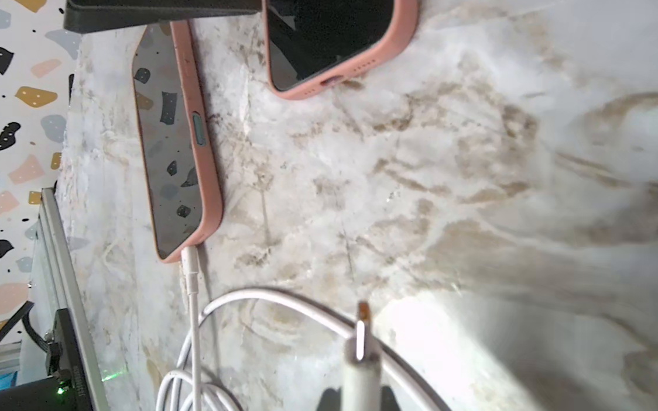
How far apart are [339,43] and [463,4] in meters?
0.045

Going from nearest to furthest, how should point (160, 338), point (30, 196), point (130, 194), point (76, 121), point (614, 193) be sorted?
point (614, 193), point (160, 338), point (130, 194), point (76, 121), point (30, 196)

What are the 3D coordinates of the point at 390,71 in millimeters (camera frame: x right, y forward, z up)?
(22, 134, 44)

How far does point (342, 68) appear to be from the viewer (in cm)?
13.9

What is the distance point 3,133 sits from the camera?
0.542 metres

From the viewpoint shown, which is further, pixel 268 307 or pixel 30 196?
pixel 30 196

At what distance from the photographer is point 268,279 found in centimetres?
18.8

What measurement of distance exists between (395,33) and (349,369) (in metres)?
0.097

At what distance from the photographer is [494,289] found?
0.353 ft

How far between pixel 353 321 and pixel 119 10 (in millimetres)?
141

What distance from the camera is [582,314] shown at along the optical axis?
0.301 feet

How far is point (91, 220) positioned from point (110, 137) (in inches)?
3.63

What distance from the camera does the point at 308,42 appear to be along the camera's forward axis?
15.3 cm

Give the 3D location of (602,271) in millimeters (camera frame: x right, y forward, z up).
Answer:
(64, 88, -14)

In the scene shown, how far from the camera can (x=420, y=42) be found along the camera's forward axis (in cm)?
12.5

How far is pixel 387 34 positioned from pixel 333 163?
0.051 meters

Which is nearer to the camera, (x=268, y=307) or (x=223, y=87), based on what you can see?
(x=268, y=307)

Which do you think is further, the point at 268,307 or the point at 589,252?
the point at 268,307

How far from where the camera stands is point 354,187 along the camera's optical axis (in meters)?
0.147

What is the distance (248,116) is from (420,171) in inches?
4.26

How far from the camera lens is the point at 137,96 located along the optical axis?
0.932ft

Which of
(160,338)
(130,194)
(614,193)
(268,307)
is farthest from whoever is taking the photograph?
(130,194)

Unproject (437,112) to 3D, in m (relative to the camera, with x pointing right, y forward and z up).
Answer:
(0.035, 0.120, 0.028)
